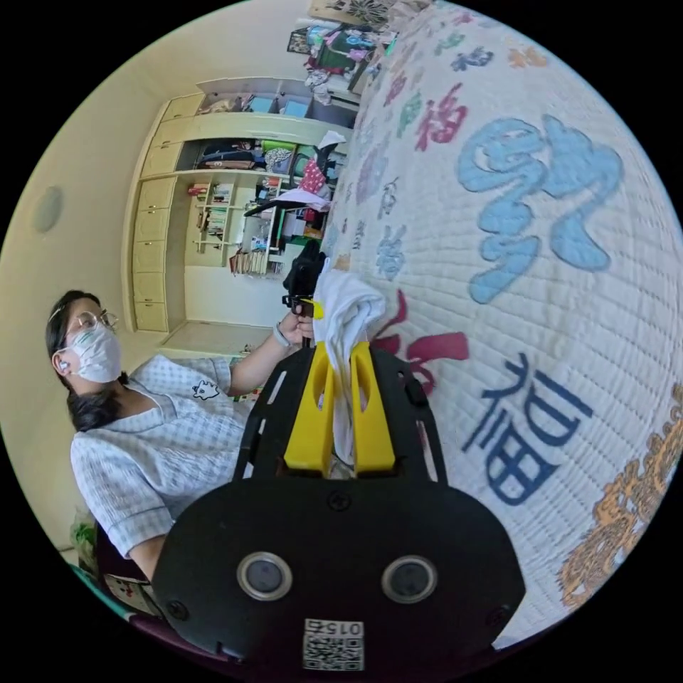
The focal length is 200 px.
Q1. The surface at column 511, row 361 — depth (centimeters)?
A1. It's roughly 10.4 centimeters from the lens.

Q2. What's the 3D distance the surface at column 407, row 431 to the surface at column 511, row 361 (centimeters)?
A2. Straight line: 9.6 centimeters.

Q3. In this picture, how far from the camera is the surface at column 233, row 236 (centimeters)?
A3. Close to 231.0 centimeters.

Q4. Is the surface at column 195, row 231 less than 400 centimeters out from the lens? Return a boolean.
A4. True

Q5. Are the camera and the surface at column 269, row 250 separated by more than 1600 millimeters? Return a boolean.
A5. True

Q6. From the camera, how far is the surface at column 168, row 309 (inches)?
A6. Its depth is about 85.4 inches.

